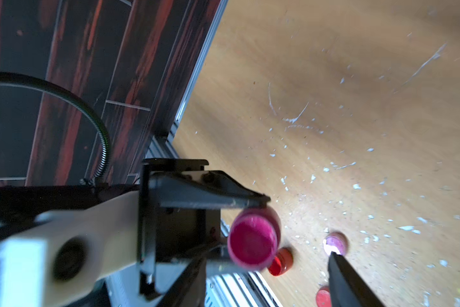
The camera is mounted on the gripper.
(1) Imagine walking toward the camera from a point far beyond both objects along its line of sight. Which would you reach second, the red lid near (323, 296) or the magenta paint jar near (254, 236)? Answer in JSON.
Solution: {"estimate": "the magenta paint jar"}
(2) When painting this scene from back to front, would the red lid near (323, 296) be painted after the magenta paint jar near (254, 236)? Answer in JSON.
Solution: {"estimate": "no"}
